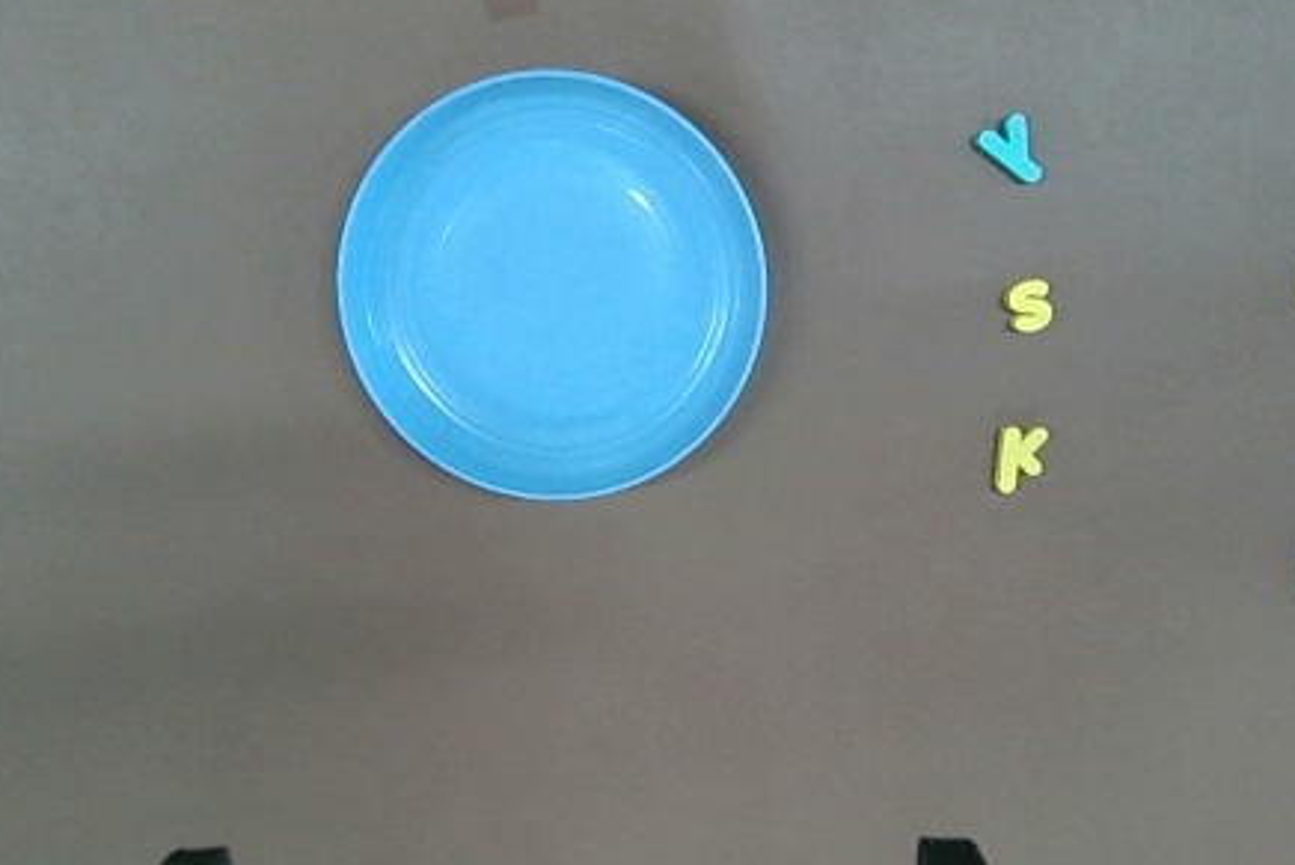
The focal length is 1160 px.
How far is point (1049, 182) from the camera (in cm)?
54.5
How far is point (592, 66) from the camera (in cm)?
53.3
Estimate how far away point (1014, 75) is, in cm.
53.5
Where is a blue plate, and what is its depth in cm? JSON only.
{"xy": [547, 239], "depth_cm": 54.3}
